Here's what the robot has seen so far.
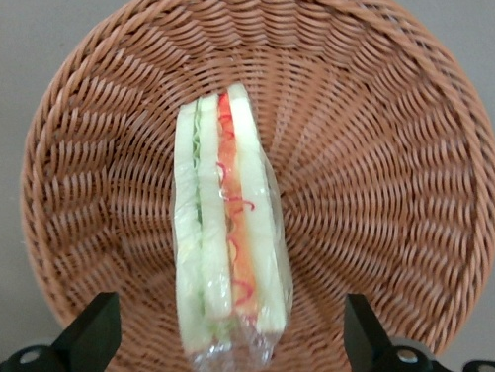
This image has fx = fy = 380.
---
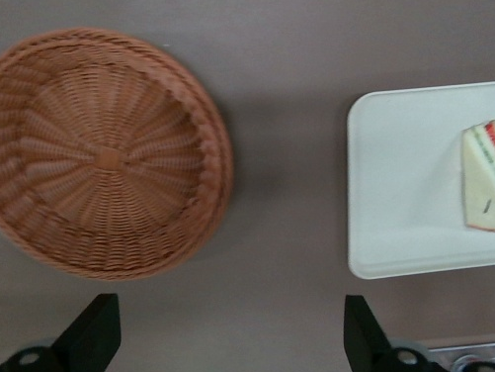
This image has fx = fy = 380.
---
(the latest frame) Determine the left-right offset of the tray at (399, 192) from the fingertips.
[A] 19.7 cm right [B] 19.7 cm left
A

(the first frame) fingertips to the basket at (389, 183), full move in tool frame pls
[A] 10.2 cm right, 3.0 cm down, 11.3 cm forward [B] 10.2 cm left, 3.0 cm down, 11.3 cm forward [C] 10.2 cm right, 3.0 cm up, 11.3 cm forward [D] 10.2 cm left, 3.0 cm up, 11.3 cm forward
C

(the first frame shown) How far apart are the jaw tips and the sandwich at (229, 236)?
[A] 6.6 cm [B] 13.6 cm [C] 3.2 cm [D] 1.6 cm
C

